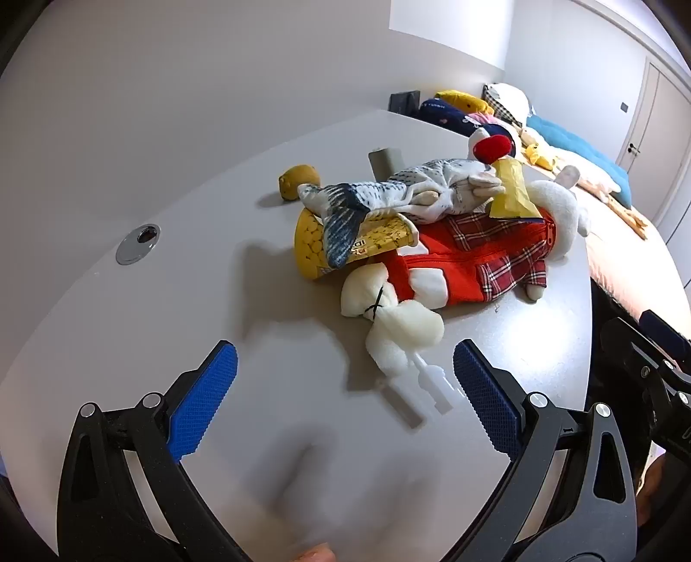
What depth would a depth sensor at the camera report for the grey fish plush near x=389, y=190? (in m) Roughly 0.185 m.
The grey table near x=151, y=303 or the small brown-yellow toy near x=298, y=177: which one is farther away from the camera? Farther: the small brown-yellow toy
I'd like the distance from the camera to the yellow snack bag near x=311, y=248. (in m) Looks like 0.176 m.
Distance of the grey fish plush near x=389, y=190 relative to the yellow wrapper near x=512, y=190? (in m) About 0.114 m.
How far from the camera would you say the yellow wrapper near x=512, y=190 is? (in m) It's 0.191 m away.
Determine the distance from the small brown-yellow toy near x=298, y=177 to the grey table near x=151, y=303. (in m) Close to 0.189 m.
